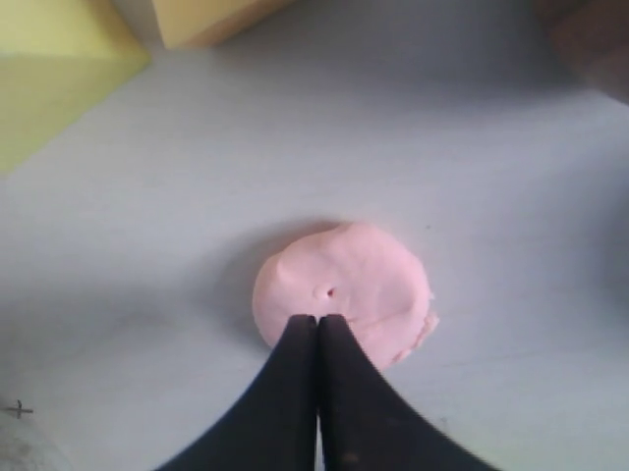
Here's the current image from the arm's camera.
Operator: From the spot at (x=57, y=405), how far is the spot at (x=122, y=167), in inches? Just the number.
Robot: 3.7
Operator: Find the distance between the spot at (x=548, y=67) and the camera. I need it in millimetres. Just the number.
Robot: 127
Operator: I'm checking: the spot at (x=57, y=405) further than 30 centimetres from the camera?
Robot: no
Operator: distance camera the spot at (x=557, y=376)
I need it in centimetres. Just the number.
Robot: 15.2
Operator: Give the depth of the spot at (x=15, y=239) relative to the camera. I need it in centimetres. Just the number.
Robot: 15.5
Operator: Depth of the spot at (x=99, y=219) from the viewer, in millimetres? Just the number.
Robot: 151
